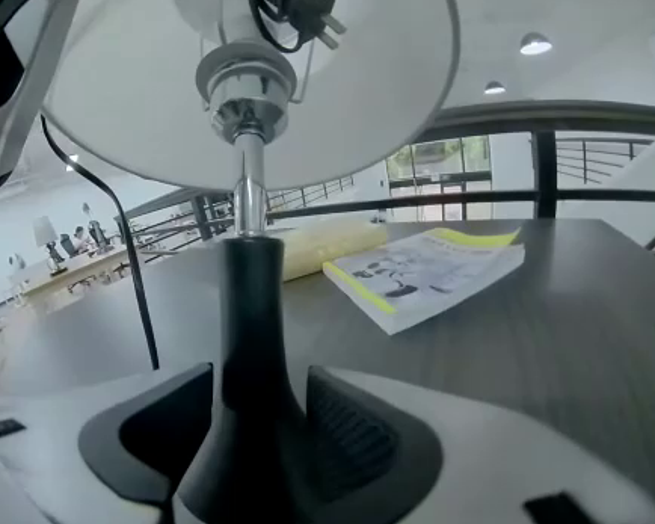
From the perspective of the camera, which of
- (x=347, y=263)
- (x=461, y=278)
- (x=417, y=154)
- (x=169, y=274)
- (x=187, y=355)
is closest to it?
(x=187, y=355)

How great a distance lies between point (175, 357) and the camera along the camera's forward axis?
22.5cm

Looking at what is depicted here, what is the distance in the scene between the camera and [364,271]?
0.338m

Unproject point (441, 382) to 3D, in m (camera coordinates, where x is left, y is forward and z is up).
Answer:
(-0.096, 0.175, -0.097)

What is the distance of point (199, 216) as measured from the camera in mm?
1093

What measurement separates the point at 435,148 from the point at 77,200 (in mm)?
7382

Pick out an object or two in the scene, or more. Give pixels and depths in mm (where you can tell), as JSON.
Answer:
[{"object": "black stem", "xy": [252, 316]}, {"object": "yellow-edged booklet", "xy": [424, 272], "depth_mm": 305}]

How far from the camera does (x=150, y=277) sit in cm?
50.6

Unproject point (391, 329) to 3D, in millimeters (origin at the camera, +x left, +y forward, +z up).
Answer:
(-67, 235, -69)

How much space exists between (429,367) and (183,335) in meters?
0.294

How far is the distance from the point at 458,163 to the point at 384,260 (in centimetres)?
521.8

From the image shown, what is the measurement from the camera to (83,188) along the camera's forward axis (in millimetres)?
2662

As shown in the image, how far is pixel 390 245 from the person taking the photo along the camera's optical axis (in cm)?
41.6

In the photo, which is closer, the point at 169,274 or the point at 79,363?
the point at 79,363

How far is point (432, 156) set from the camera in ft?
14.890

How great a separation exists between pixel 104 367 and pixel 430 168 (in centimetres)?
551.5

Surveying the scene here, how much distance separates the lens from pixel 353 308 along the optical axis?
0.950ft

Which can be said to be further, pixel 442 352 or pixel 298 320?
pixel 298 320
